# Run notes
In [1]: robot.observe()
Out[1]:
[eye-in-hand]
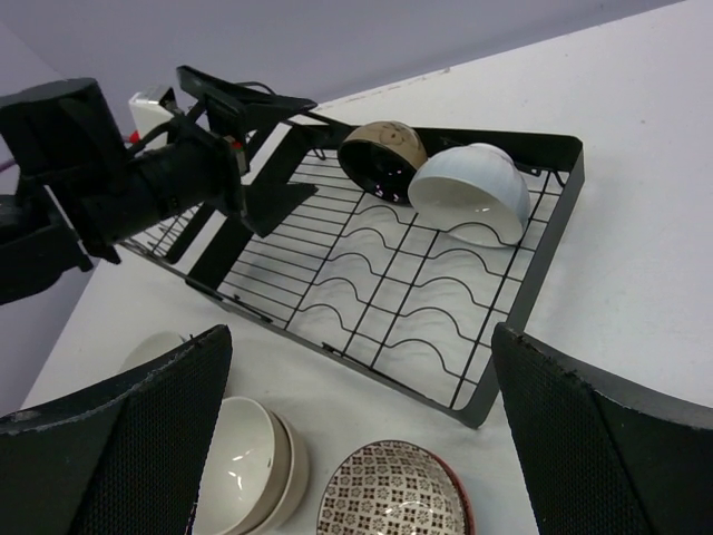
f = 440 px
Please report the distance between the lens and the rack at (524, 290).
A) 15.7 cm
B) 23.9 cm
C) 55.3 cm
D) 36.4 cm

D

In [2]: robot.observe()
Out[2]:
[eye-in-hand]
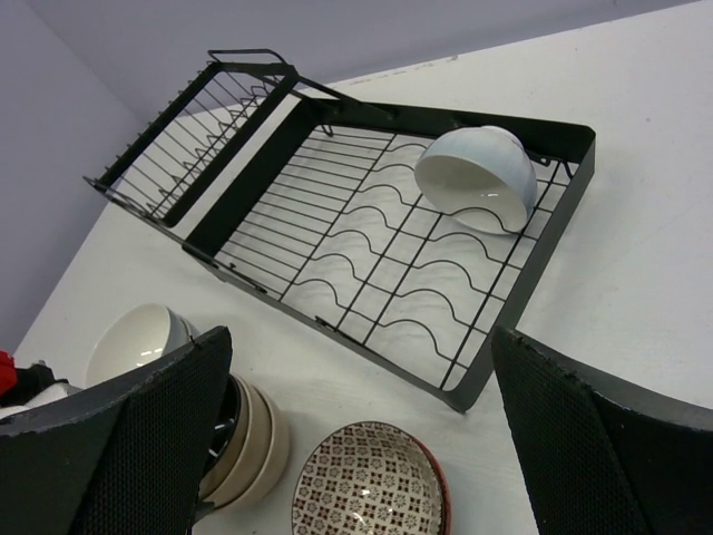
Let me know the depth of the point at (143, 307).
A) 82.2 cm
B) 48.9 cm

B

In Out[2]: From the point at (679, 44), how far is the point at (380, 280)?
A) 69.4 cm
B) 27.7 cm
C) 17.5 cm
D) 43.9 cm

D

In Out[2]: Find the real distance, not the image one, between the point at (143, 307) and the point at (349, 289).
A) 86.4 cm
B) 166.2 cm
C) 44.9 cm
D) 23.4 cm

D

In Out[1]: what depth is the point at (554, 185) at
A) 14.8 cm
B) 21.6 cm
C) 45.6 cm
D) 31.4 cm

C

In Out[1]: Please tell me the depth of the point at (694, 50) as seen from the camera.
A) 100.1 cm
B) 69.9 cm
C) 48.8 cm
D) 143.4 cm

C

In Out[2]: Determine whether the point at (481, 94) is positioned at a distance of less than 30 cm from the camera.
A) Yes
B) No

B

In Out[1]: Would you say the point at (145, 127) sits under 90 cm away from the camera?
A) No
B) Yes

B

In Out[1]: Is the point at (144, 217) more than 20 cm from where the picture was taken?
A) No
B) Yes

B

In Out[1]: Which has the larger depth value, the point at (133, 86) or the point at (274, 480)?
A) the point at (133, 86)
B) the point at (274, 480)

A

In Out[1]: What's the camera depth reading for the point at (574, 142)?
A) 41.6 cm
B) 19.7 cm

A

